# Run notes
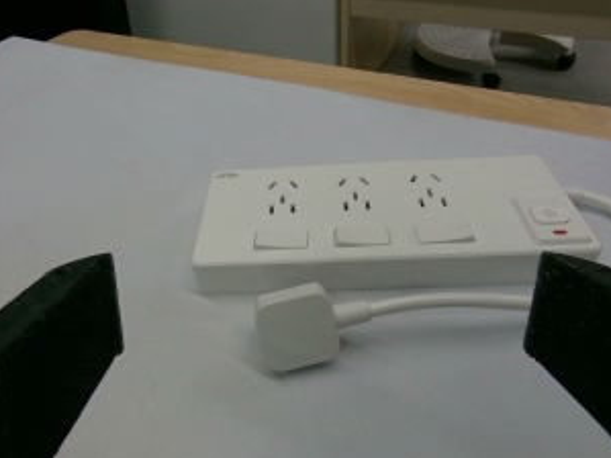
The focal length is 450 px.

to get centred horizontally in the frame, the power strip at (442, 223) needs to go left.
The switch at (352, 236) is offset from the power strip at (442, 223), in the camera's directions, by 0.05 m left, 0.01 m down and 0.00 m back.
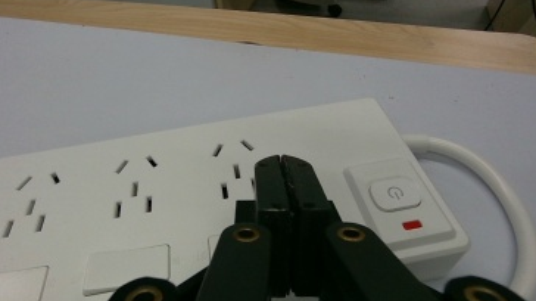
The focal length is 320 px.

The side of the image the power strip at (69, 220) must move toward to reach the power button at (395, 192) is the right.
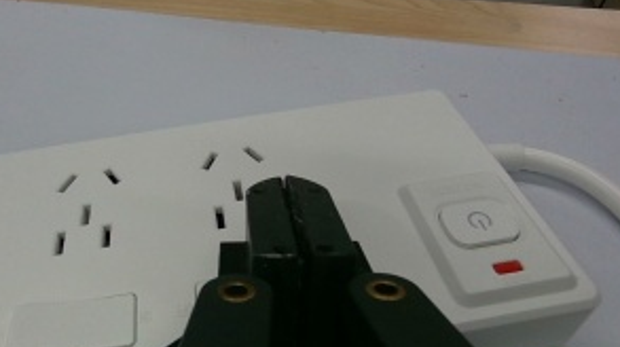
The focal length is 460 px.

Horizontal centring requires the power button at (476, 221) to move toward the left.
